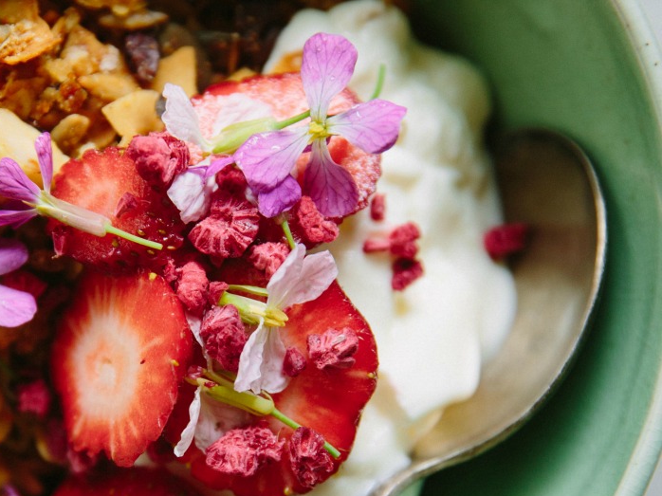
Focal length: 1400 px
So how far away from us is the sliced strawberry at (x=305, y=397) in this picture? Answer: The photo places the sliced strawberry at (x=305, y=397) at a depth of 210 millimeters.
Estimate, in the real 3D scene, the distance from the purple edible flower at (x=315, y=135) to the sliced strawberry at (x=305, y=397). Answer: A string stretched from the purple edible flower at (x=315, y=135) to the sliced strawberry at (x=305, y=397) would measure 39 millimeters.
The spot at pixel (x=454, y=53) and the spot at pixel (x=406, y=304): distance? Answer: The Euclidean distance from the spot at pixel (x=454, y=53) to the spot at pixel (x=406, y=304) measures 47 millimeters.
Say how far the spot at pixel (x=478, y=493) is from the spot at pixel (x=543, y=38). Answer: The straight-line distance between the spot at pixel (x=478, y=493) and the spot at pixel (x=543, y=38) is 73 millimeters.
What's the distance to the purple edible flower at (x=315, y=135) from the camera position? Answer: In camera coordinates, the purple edible flower at (x=315, y=135) has a depth of 200 millimeters.
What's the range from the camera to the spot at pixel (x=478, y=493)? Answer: The spot at pixel (x=478, y=493) lies at roughly 228 millimeters from the camera.
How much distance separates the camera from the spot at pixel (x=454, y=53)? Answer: The spot at pixel (x=454, y=53) lies at roughly 235 millimeters from the camera.
